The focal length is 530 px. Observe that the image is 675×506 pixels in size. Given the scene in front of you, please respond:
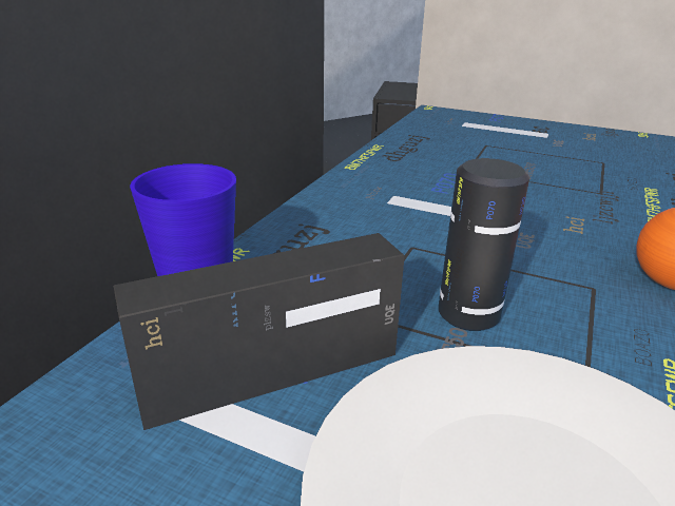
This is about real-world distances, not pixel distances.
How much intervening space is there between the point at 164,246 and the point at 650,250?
1.397ft

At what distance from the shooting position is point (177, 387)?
33.8cm

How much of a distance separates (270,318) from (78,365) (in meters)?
0.163

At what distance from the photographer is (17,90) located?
1.860 ft

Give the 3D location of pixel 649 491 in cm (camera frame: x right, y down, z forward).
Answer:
(17.9, 13.7, 30.6)

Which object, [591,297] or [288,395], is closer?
[288,395]

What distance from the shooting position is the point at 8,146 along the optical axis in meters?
0.572

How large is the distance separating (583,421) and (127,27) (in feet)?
2.206

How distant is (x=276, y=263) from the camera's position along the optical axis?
1.163ft

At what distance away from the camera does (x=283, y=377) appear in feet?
1.223

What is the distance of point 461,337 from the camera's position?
0.434 m

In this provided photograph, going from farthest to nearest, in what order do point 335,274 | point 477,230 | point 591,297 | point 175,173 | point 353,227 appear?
point 353,227, point 591,297, point 175,173, point 477,230, point 335,274

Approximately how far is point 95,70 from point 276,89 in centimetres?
43.8

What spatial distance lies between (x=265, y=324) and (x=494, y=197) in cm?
18.3

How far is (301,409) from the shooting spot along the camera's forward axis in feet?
1.187

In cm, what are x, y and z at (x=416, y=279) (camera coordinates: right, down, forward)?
(7.5, 2.6, 51.1)

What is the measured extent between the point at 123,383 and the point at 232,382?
3.41 inches

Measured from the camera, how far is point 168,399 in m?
0.339

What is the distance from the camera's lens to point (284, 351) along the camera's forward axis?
1.188 ft

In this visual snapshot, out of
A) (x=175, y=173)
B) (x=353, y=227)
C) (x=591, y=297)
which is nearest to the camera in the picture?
(x=175, y=173)

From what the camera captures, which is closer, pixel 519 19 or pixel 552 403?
pixel 552 403

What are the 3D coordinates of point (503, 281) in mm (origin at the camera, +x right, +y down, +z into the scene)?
(131, 23, 421)

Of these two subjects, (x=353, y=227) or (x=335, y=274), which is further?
(x=353, y=227)
